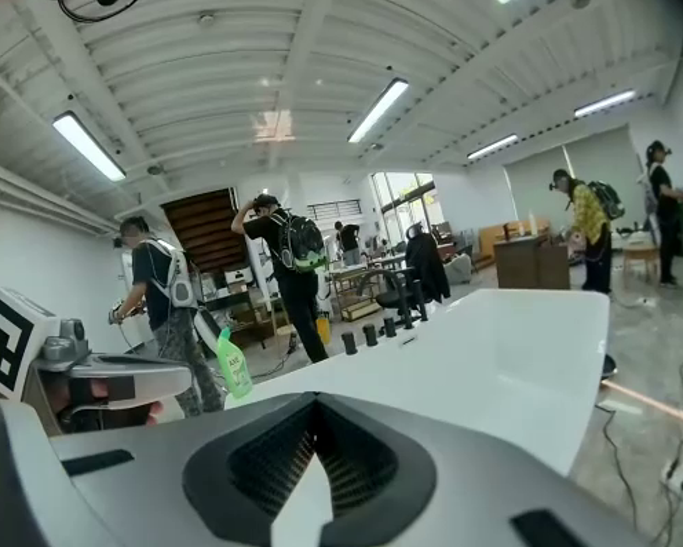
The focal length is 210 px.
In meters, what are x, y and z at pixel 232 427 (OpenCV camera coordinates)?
(-0.038, 0.054, 0.056)

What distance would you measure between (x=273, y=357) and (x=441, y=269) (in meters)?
2.04

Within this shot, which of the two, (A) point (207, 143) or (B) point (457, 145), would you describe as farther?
(B) point (457, 145)

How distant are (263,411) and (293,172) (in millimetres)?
3824

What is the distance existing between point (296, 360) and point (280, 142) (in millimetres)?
2858

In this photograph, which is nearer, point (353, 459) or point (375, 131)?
point (353, 459)

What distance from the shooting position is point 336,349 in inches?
85.90

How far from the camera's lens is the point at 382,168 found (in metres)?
4.11

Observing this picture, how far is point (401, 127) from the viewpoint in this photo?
2912mm

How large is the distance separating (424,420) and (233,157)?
3676 millimetres

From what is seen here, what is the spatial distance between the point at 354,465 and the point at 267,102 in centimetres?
284.9

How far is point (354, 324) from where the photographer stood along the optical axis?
285.9cm

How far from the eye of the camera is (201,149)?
6.538ft

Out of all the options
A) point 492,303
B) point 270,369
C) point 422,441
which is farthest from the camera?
point 270,369

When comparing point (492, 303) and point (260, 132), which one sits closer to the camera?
point (492, 303)

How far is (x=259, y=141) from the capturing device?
7.650 ft

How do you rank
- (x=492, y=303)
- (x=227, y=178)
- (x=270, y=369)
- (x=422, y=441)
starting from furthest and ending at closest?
(x=227, y=178) > (x=270, y=369) > (x=492, y=303) > (x=422, y=441)

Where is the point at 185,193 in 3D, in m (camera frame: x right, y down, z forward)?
(-2.477, -1.358, 2.736)

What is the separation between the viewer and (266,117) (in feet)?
7.05

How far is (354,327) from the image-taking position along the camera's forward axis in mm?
2725

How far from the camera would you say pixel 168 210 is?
2.99m

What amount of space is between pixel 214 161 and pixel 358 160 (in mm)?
2643

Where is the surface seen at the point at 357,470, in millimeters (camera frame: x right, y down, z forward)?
(8, 76, 61)
